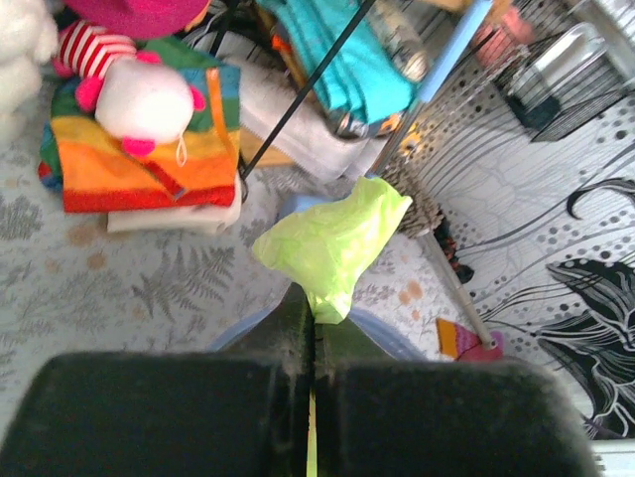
Q: is point column 22, row 108 further away than 20 cm from cam
Return a boolean.
A: True
Q: I want to know how far point column 105, row 255 is from the camera. Use cm. Round it. Answer in a sentence.
A: Its depth is about 48 cm.
Q: Give me the range from the camera to point column 366, row 105. Use cm. Round it. Tell me briefly.
A: Roughly 50 cm from the viewpoint.
Q: For point column 63, row 312 and point column 190, row 267, which is farther from the camera? Tell me briefly.
A: Point column 190, row 267.
Q: Please compare point column 298, row 317 and point column 17, row 323 and say which is nearer to the camera. Answer in a sentence.
A: That would be point column 298, row 317.
Q: How far are point column 63, row 312 and point column 190, row 267 from each other, in cm? Round it. Answer in a sentence.
A: I get 16 cm.
